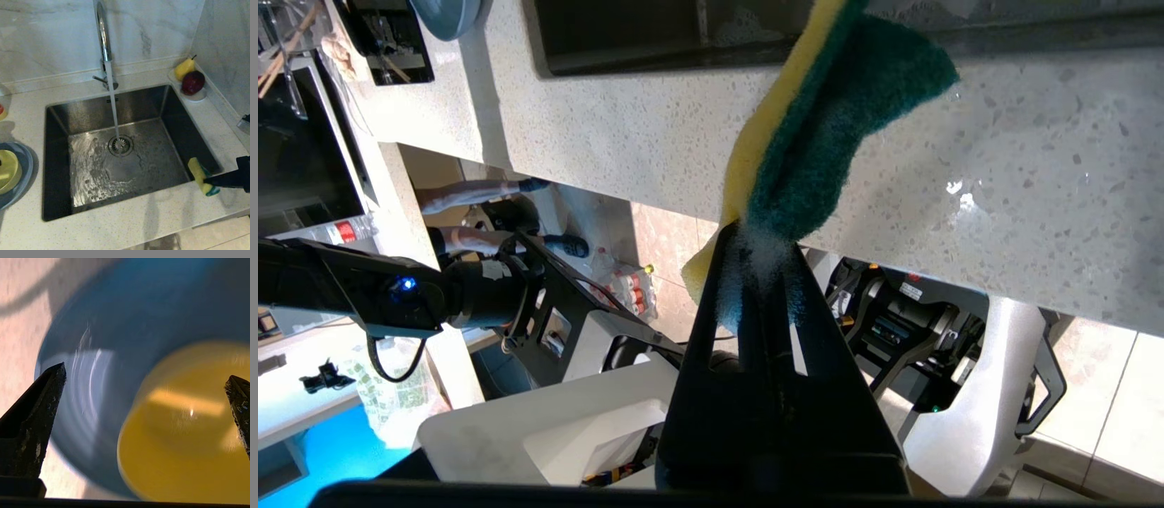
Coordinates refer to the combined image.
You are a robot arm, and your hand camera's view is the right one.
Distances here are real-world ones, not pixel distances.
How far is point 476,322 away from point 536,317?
0.236ft

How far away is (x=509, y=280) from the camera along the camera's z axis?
58.9cm

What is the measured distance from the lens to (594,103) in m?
0.371

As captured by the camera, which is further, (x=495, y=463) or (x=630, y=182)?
(x=630, y=182)

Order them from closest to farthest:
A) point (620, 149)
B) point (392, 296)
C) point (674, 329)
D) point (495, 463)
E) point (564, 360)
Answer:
point (495, 463) < point (620, 149) < point (392, 296) < point (564, 360) < point (674, 329)

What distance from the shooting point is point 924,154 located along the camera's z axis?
20.7 centimetres

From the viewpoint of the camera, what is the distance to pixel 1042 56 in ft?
0.551

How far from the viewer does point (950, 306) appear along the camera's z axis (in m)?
0.921

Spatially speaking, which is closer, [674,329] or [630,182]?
[630,182]

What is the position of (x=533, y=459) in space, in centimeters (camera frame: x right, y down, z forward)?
(-11.9, 13.5, 30.0)

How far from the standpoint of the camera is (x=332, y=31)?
889 mm

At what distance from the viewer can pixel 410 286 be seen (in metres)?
0.492

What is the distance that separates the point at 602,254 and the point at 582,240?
19.0cm

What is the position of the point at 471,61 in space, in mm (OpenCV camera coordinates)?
(-273, -224, 511)

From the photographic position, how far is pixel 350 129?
1118 millimetres

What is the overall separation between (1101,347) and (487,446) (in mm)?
1120

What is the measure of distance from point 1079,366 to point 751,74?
1075 mm
